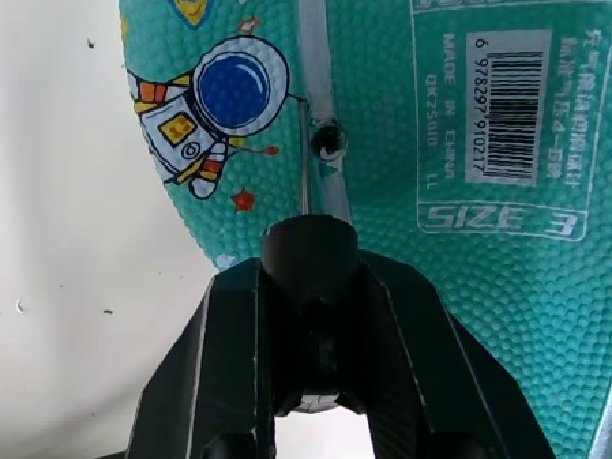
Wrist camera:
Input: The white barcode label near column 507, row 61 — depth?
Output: The white barcode label near column 507, row 61 sits about 3.6 inches away.
